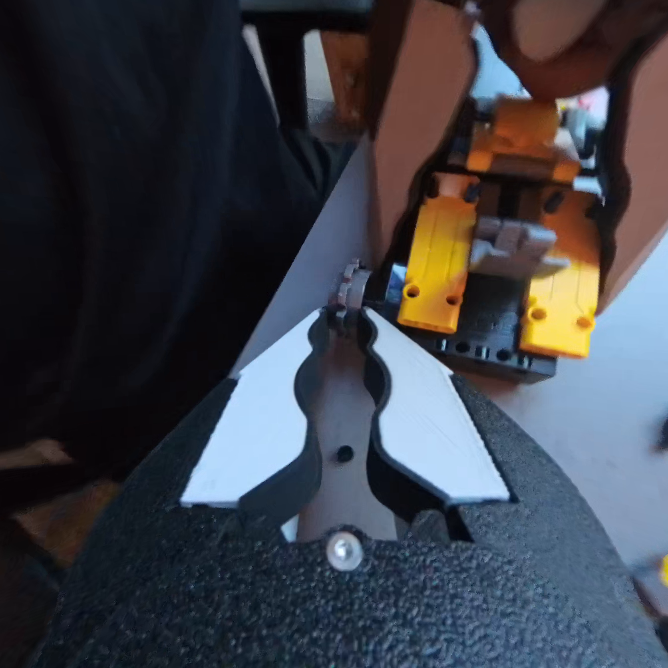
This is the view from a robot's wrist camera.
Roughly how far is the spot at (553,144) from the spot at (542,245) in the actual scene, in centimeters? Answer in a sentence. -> The vector from the spot at (553,144) to the spot at (542,245) has a length of 7 cm.
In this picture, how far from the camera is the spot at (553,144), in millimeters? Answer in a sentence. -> From the viewpoint of this photo, the spot at (553,144) is 128 mm away.
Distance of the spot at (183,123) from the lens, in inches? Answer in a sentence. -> The spot at (183,123) lies at roughly 6 in from the camera.
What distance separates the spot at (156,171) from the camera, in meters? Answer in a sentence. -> The distance between the lens and the spot at (156,171) is 0.15 m.
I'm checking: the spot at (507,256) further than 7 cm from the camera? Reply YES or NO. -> YES
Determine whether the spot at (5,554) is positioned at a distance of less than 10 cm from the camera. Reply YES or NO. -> NO
